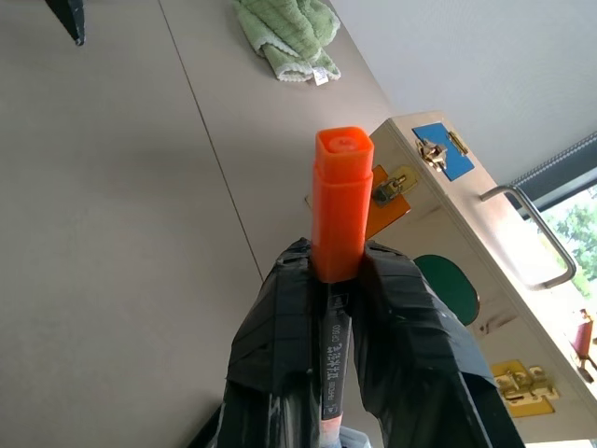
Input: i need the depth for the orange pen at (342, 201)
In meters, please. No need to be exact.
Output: 0.07 m
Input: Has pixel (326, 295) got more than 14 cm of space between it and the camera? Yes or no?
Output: No
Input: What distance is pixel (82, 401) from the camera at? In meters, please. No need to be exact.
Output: 0.20 m
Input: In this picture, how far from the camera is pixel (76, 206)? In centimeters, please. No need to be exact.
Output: 26 cm
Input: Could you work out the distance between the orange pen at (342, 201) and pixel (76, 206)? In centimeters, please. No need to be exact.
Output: 25 cm
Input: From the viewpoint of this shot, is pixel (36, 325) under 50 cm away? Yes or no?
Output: Yes
